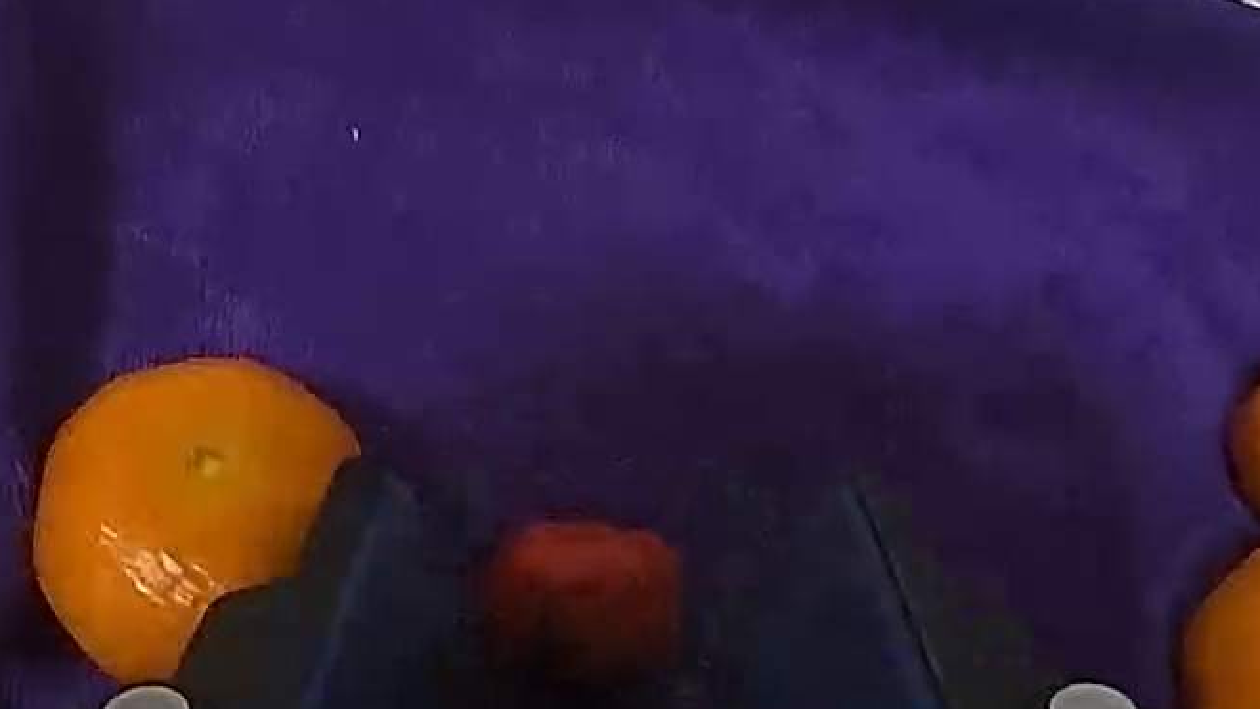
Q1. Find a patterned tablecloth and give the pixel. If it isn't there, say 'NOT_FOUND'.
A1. NOT_FOUND

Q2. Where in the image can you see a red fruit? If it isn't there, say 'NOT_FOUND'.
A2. x=586, y=591

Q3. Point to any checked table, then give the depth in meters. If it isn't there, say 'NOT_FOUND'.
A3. NOT_FOUND

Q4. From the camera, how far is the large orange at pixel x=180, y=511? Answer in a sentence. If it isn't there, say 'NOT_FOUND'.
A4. The camera sees the large orange at pixel x=180, y=511 at a depth of 0.12 m.

